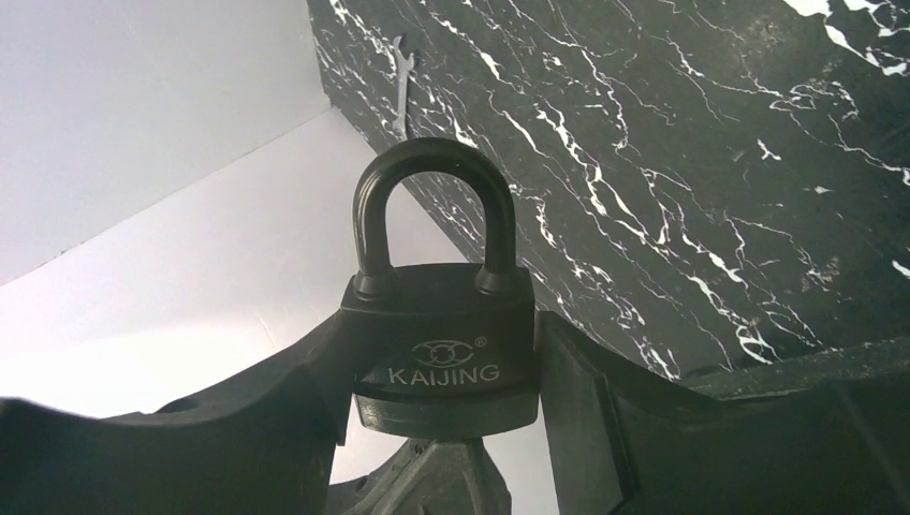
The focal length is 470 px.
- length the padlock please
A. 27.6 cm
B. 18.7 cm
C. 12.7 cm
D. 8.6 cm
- D
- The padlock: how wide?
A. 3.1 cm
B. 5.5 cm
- B
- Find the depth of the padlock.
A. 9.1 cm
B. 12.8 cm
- B
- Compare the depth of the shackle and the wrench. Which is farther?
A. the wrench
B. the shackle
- A
